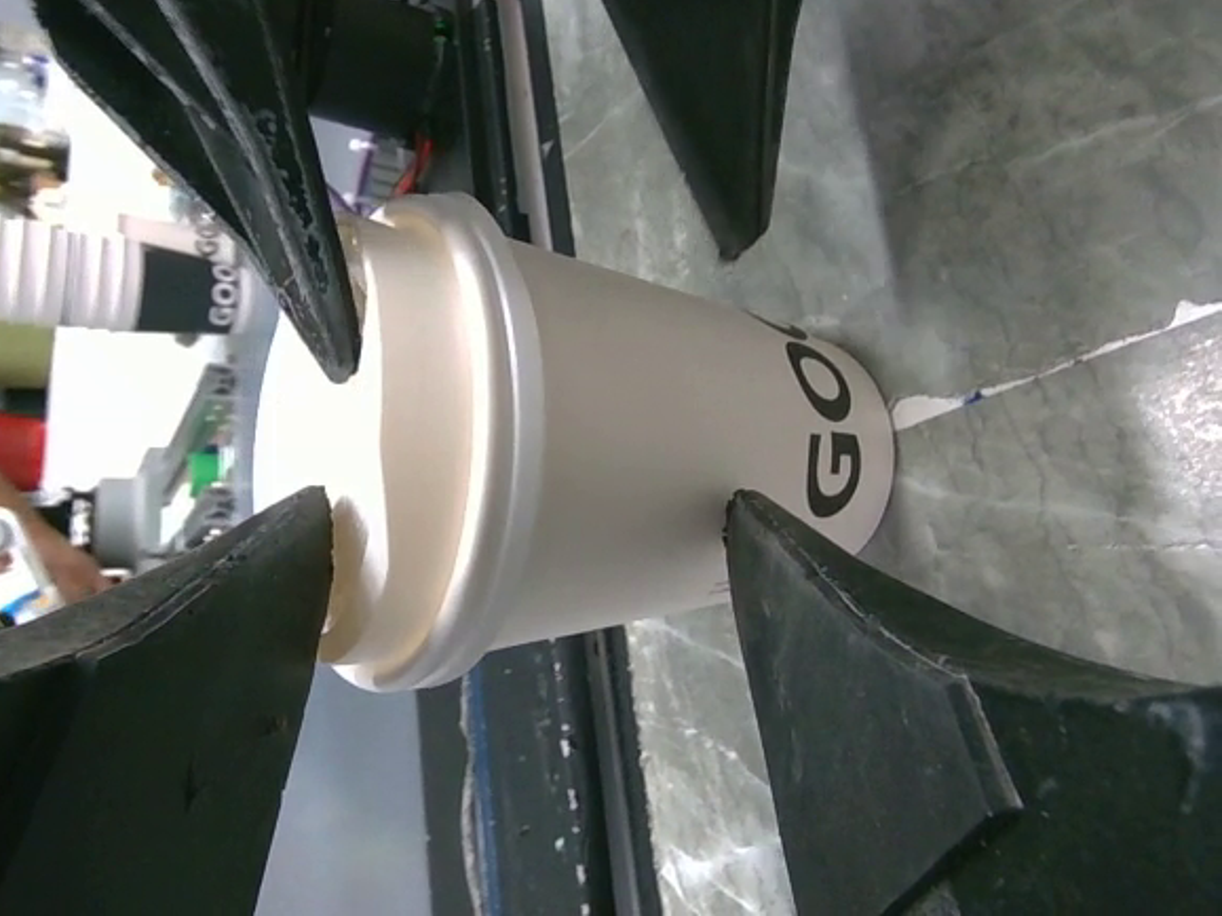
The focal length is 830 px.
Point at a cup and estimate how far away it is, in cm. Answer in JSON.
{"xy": [543, 431], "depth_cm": 12.5}
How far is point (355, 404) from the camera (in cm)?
13.2
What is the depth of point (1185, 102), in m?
0.144
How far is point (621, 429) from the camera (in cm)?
13.6
